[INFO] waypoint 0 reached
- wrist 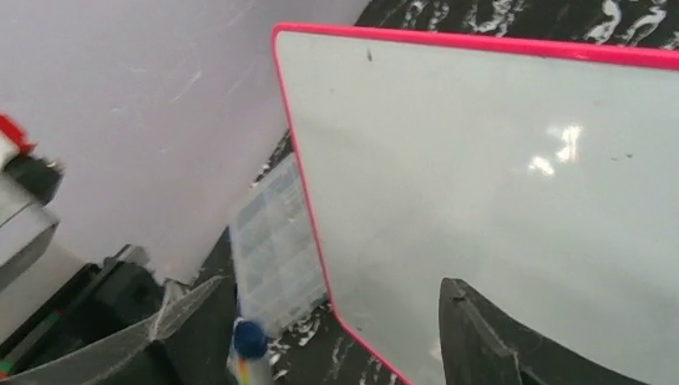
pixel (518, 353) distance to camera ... 85 millimeters
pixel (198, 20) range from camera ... 745 millimeters
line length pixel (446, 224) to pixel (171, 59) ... 555 millimeters
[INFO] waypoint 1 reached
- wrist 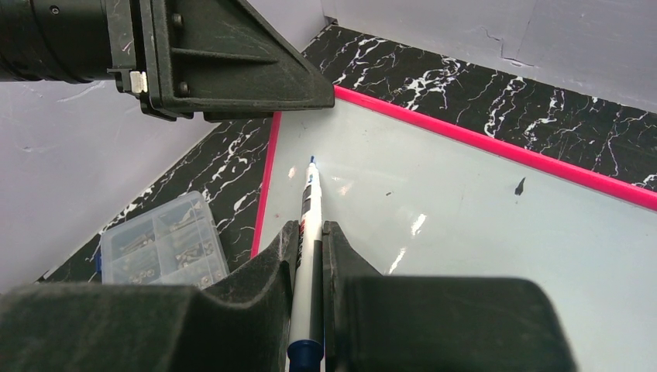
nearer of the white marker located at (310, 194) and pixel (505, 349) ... Pixel (505, 349)
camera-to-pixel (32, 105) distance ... 393 millimeters
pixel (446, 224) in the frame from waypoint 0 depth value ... 308 millimeters
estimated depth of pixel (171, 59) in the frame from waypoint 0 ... 742 millimeters
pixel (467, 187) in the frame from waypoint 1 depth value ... 154 millimeters
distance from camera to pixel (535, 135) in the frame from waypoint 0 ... 227 millimeters
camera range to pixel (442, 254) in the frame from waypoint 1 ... 167 millimeters
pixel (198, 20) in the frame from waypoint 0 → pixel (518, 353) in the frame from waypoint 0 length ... 741 millimeters
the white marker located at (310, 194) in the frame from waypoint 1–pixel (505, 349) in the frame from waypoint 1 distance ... 138 millimeters
